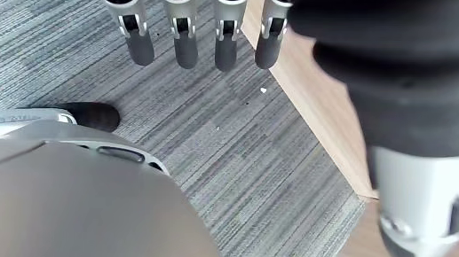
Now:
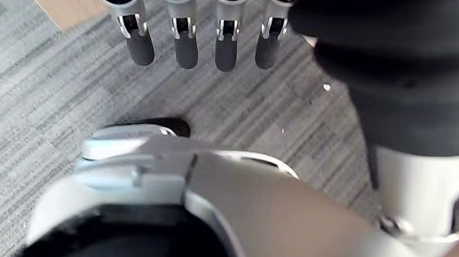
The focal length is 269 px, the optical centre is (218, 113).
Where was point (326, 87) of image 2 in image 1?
[263, 90]
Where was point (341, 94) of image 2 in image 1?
[276, 98]
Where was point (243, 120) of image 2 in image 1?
[179, 114]
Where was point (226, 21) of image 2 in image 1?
on the gripper
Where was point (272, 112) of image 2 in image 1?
[209, 108]
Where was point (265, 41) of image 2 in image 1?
on the gripper
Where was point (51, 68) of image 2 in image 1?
out of view
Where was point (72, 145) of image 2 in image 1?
out of view
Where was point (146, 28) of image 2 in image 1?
on the gripper
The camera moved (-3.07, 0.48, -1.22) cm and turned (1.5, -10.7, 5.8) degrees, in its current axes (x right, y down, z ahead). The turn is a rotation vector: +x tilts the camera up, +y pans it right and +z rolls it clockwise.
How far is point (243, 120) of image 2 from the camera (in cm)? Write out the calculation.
In image 1: (179, 114)
Lens distortion: small
Without the rotation = (179, 114) rotated by (-1.5, 10.7, -5.8) degrees = (230, 122)
Parallax in x = 230 - 243 = -13 px
Pixels from centre = 230 - 218 = 12 px
Depth = (focal length * move right - pixels from centre * move ahead) / parallax = (269 * (-3.07) - 12 * (-1.22)) / (-13) = (-825.83 - (-14.64)) / (-13) = -811.19 / (-13) = 62.4 cm
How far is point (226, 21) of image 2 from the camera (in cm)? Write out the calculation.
In image 1: it moves with the camera, so can't triangulate
Estimated depth ~ 14.6 cm
